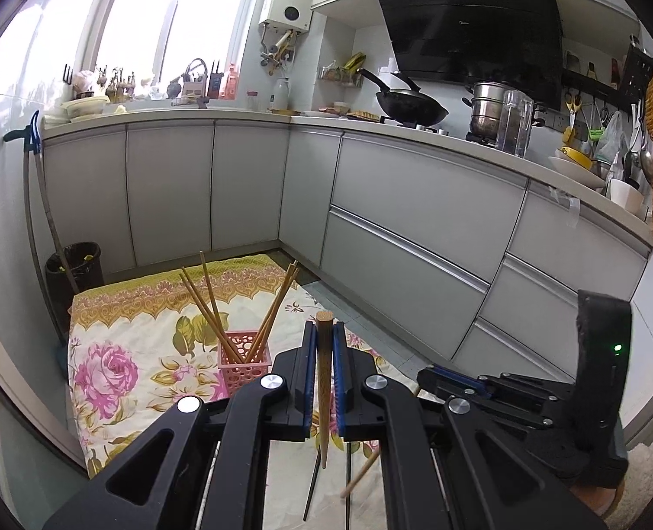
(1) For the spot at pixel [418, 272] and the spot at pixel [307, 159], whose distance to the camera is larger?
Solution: I think the spot at pixel [307, 159].
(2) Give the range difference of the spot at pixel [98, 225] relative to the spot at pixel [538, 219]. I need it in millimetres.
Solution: I'd say 281 mm.
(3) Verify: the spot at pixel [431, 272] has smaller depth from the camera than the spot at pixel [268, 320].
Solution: Nope.
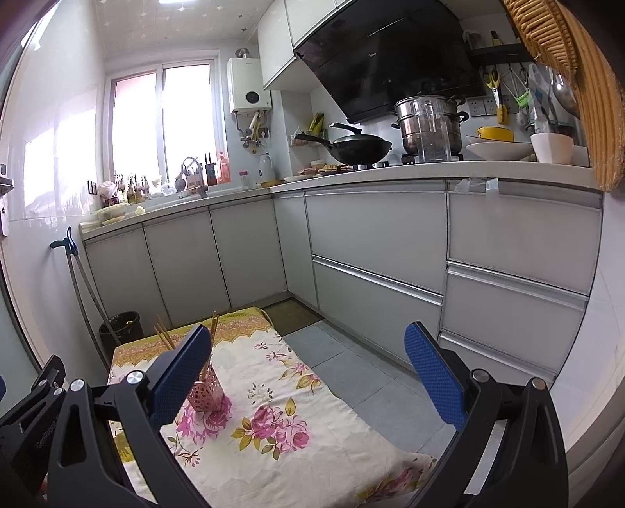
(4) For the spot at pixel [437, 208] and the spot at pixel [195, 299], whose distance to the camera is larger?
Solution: I think the spot at pixel [195, 299].
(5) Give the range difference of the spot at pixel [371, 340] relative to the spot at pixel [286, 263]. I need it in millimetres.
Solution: I'd say -564 mm.
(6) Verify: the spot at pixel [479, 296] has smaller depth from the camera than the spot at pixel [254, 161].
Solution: Yep.
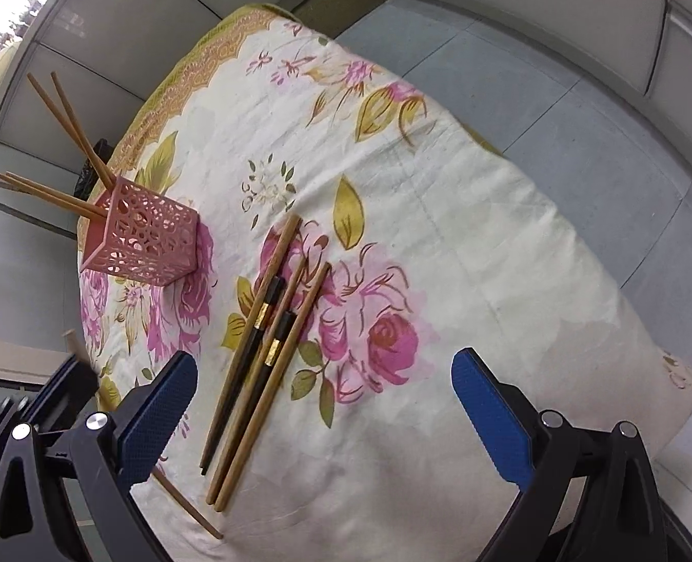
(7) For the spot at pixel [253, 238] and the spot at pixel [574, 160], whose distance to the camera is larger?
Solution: I think the spot at pixel [574, 160].
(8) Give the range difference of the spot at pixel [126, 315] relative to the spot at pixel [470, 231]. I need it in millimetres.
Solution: I'd say 175 mm.
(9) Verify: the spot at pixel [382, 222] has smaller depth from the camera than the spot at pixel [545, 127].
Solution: Yep.
